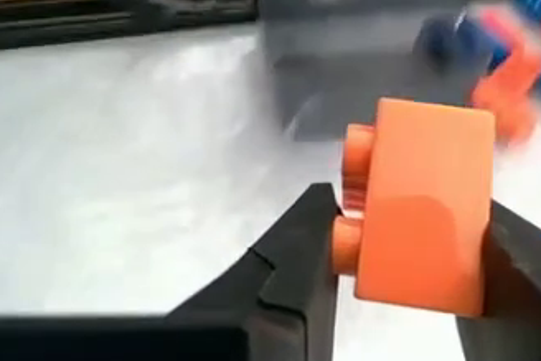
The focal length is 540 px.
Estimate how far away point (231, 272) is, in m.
0.07
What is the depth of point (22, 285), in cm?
37.8
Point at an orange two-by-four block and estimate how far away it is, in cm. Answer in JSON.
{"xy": [418, 157], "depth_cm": 8.9}
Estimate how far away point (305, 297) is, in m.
0.06
